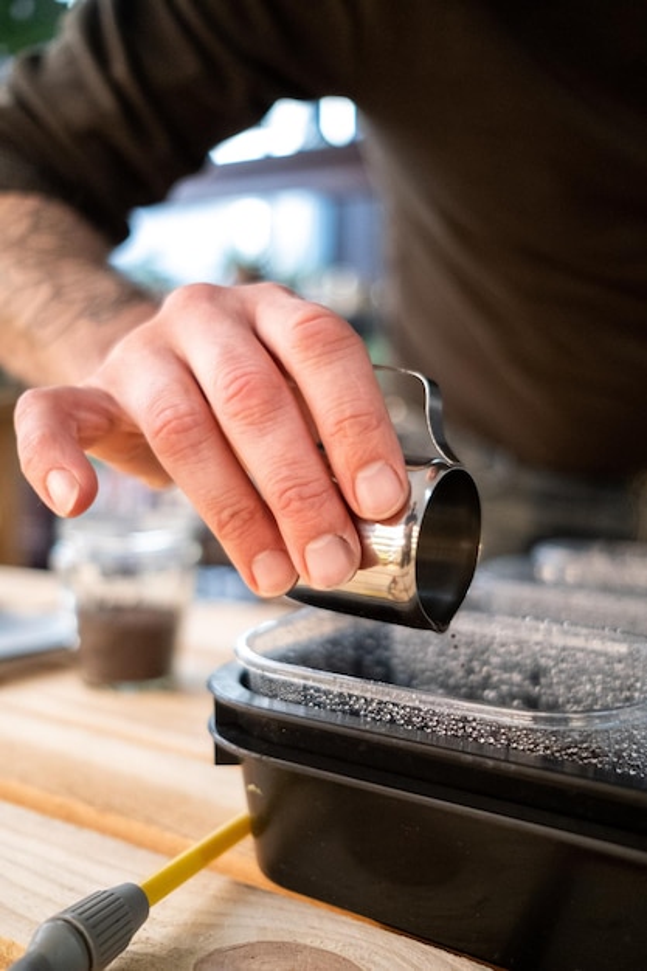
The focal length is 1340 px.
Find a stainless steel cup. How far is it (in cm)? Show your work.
Location: (415, 539)
Endpoints: (387, 619), (439, 393)
Size in the image = √((439 - 387)² + (619 - 393)²) = 232 px
Actual size ≈ 6.8 cm
Depth = focal length · actual size / size in the image = 1340 · 6.8 / 232 = 39.3 cm
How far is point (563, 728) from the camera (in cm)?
35.5
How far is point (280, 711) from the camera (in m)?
0.375
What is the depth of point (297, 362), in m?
0.398
